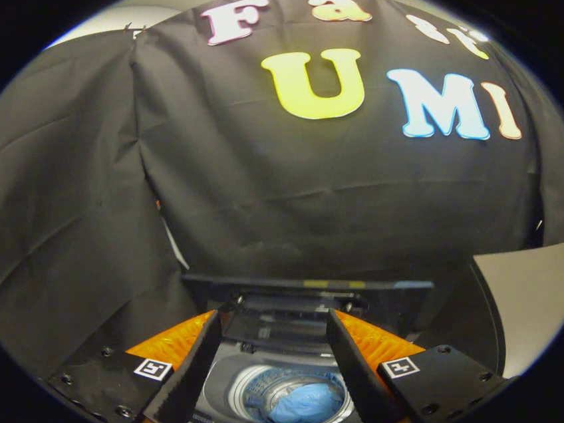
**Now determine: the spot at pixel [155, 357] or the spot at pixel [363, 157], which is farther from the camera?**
The spot at pixel [363, 157]

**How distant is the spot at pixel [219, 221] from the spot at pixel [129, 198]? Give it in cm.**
32.1 centimeters

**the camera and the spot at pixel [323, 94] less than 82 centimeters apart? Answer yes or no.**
Yes

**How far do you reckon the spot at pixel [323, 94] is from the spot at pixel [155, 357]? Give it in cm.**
76.3 centimeters

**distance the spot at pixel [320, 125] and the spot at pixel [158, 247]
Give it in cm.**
69.7 centimeters

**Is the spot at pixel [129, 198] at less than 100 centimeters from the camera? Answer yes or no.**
Yes

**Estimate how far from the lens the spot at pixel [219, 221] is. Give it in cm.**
72.6 centimeters

